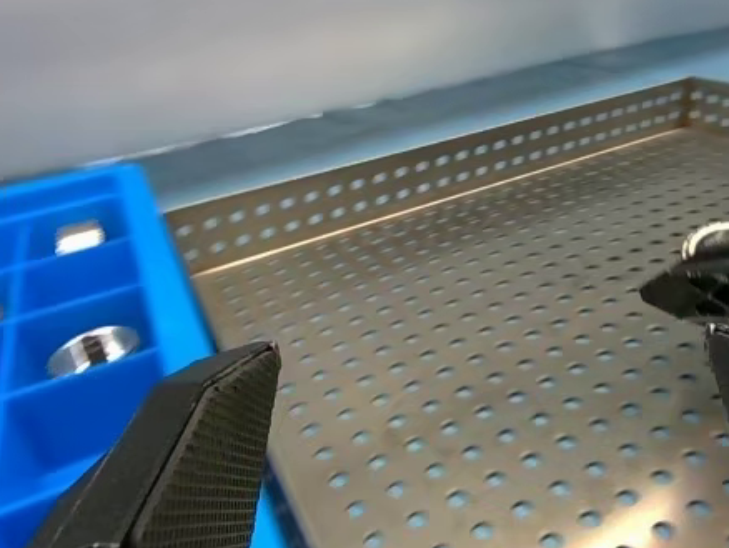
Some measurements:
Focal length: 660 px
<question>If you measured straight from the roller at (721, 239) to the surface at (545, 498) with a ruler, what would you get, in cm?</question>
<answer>Best guess: 10.9cm.</answer>
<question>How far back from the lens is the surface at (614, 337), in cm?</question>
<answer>The depth is 26.4cm.</answer>
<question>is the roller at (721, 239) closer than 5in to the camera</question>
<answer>no</answer>
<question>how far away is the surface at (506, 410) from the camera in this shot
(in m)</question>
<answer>Maybe 0.238m.</answer>
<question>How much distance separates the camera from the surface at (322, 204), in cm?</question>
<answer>The camera is 38.6cm from the surface at (322, 204).</answer>
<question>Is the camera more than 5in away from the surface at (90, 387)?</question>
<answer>yes</answer>
